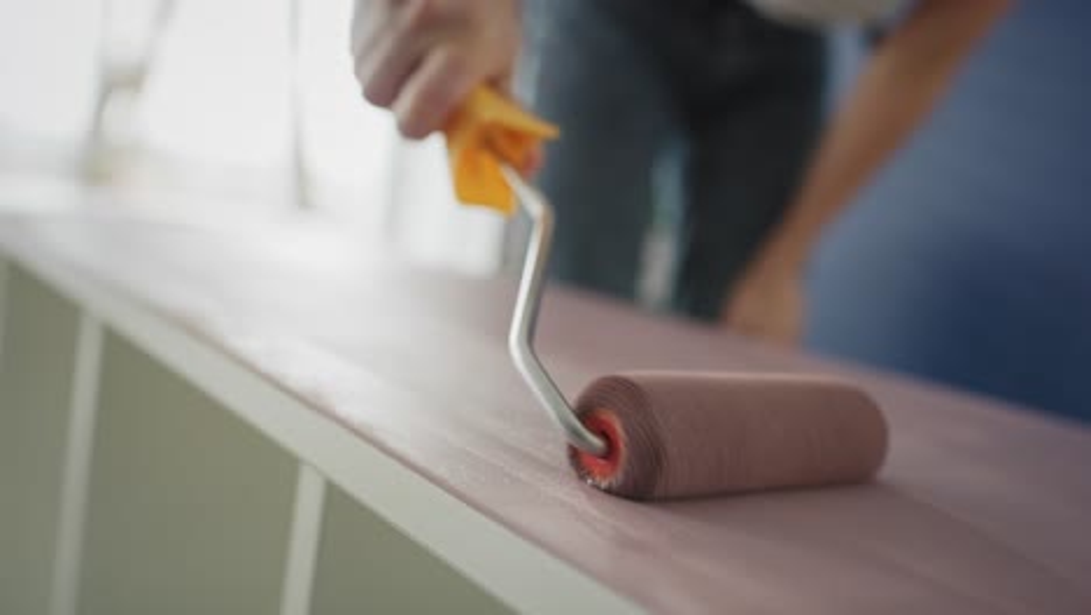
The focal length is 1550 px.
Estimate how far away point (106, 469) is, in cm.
62.9
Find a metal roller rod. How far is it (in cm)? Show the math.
Position in the image: (532, 317)
Opposite edges: (511, 168), (574, 446)
Apparent size = sqrt((574 - 511)^2 + (446 - 168)^2) = 285 px
Real size ≈ 9.6 cm
Distance from the camera = focal length * real size / apparent size = 1550 * 9.6 / 285 = 52.2 cm
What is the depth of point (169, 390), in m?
0.616
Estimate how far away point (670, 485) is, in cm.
47.2
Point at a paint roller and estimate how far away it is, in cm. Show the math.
Position in the image: (660, 404)
Opposite edges: (446, 133), (786, 488)
Apparent size = sqrt((786 - 446)^2 + (488 - 133)^2) = 492 px
Real size ≈ 15.8 cm
Distance from the camera = focal length * real size / apparent size = 1550 * 15.8 / 492 = 49.8 cm
